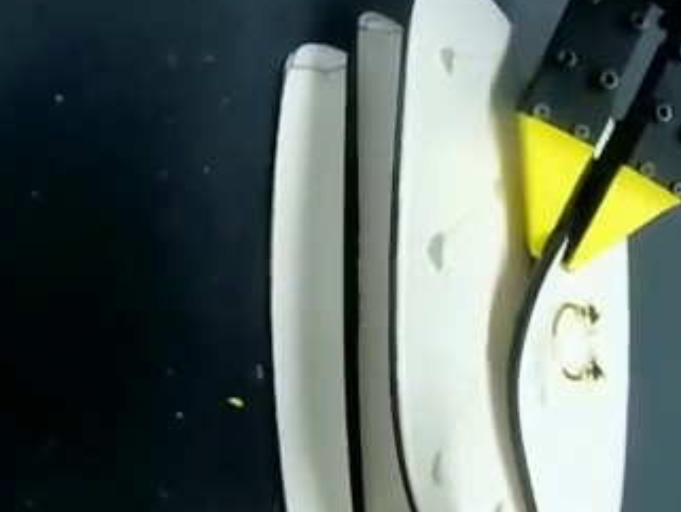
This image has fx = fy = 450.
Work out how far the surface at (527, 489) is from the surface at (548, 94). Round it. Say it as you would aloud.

Eleven centimetres.

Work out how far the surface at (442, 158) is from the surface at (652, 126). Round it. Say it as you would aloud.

Six centimetres.

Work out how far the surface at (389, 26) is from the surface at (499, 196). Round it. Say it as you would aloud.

Nine centimetres.

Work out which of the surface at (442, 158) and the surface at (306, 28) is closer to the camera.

The surface at (442, 158).

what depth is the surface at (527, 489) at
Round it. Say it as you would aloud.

Eleven centimetres.

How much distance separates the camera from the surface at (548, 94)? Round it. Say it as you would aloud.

Eleven centimetres.

